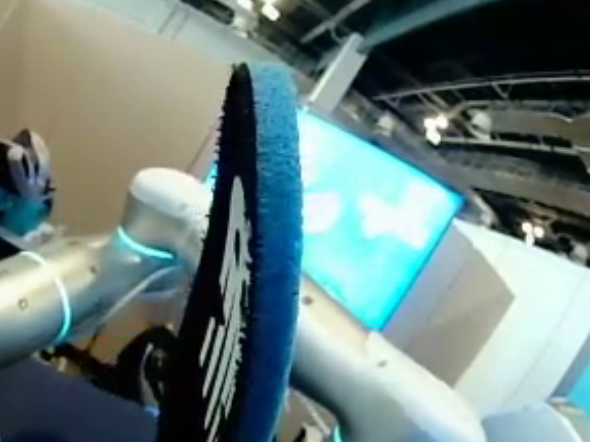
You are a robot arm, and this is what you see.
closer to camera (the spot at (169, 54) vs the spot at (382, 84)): spot at (169, 54)
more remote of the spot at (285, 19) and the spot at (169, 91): spot at (285, 19)
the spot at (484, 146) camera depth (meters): 6.80
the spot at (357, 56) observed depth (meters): 6.00
